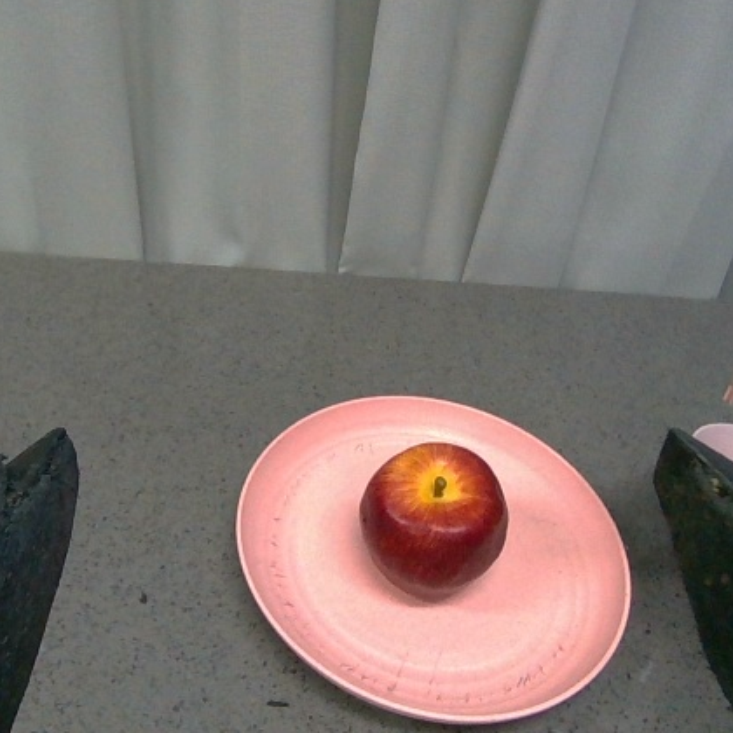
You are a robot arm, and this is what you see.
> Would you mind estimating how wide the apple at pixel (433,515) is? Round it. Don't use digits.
Eight centimetres.
